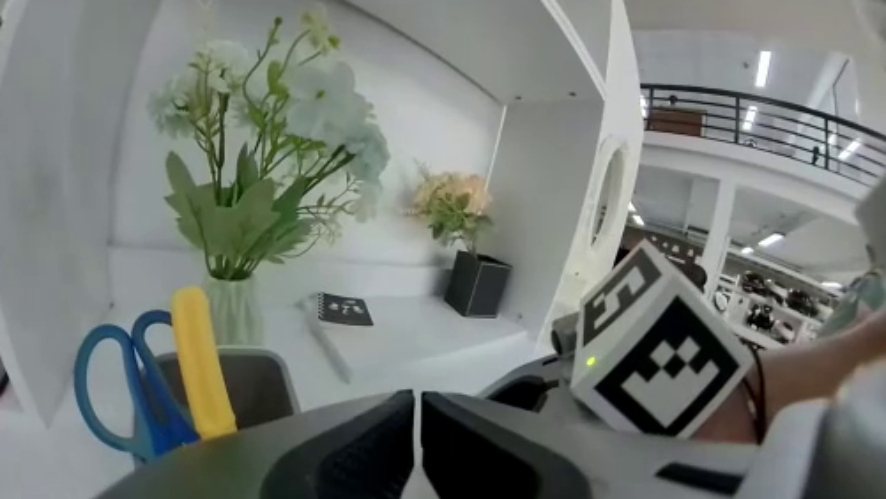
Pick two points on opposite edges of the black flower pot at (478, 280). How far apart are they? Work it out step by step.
Physical size ≈ 11.6 cm
Opposite edges: (449, 278), (502, 294)
Size in the image = √((502 − 449)² + (294 − 278)²) = 55 px
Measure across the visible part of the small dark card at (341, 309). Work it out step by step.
Physical size ≈ 7.6 cm
Opposite edges: (319, 307), (368, 313)
Size in the image = √((368 − 319)² + (313 − 307)²) = 49 px
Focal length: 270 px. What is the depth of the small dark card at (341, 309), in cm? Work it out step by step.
Depth = focal length × physical size / size in the image = 270 × 7.6 / 49 = 41.9 cm
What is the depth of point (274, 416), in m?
0.151
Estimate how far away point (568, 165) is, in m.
0.482
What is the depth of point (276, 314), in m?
0.374
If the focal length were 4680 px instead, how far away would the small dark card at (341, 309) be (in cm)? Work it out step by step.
Depth = focal length × physical size / size in the image = 4680 × 7.6 / 49 = 725.9 cm
